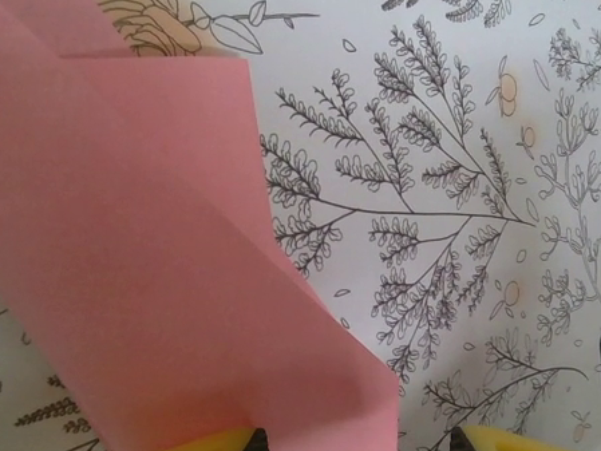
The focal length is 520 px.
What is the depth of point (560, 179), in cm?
19.9
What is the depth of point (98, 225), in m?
0.08
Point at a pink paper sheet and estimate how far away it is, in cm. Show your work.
Location: (180, 337)
Opposite edges: (51, 360), (207, 200)
Size in pixels = sqrt((207 - 51)^2 + (360 - 200)^2) = 223 px
True size: about 3.8 cm
Distance = focal length * true size / size in pixels = 520 * 3.8 / 223 = 8.9 cm
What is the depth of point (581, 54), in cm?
20.1
